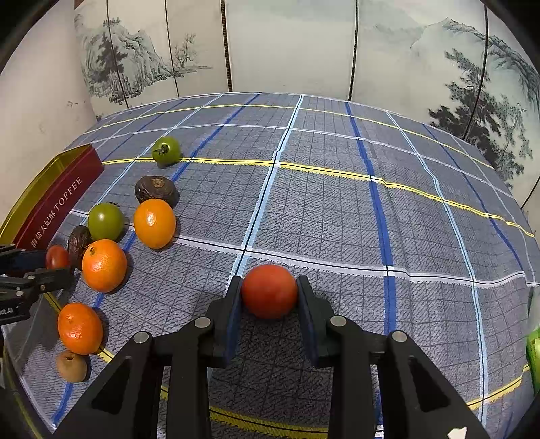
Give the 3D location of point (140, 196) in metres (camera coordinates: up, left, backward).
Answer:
(0.029, 0.111, -0.154)

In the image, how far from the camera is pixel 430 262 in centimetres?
13.2

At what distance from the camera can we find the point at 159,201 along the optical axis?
5.65 inches

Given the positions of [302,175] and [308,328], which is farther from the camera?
[302,175]

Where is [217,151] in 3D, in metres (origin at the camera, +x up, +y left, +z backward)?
(0.097, 0.062, -0.241)

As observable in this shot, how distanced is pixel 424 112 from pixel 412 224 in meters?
0.715

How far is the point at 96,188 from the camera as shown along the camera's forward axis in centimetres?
21.7

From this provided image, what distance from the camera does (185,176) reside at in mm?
211

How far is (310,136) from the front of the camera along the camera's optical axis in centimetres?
26.3

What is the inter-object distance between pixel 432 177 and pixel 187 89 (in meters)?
1.179

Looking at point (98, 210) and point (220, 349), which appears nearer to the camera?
point (220, 349)

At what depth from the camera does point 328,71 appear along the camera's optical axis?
0.589 m

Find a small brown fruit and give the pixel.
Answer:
(72,366)

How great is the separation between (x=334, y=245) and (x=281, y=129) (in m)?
0.207

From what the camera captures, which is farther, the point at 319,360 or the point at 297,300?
the point at 297,300

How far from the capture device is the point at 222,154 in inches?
9.27

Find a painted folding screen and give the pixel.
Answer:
(304,47)

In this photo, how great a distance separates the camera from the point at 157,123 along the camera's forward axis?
34.7cm

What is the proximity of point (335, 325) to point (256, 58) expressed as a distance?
89.0 cm
